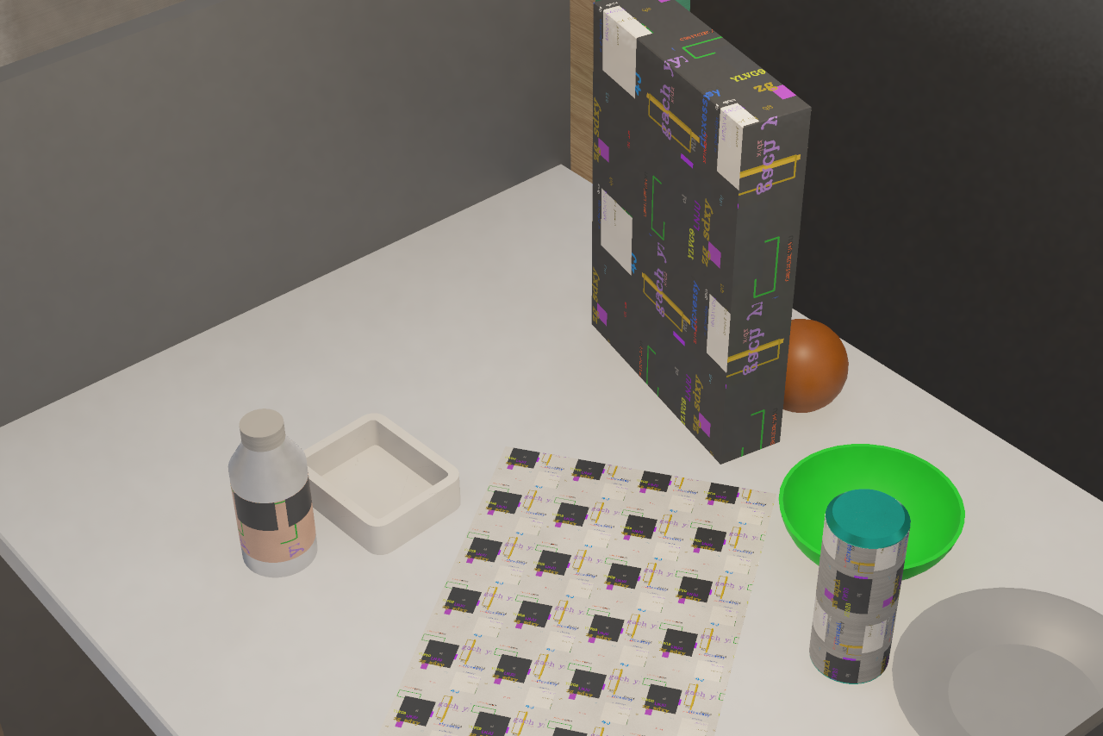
**Estimate the distance between the camera and the box located at (x=695, y=219). Give it in metres. Digits only.**
1.27

**Estimate the distance between the camera and the can located at (x=858, y=585). Give it in metres. Digits only.**
1.12

**Estimate the distance between the camera and the point at (x=607, y=495). Give it in metres. Digits only.**
1.33

**Estimate the distance between the camera and the tray located at (x=380, y=483). Give it in metres. Digits only.**
1.34

**Estimate the distance between the camera and the bottle located at (x=271, y=497). Give it in metres. Digits only.**
1.22

**Estimate the distance between the camera and the point at (x=414, y=497). Give it in metres. Digits only.**
1.29

**What depth would a depth sensor at the camera report for the point at (x=892, y=709) in metres? Digits only.**
1.17

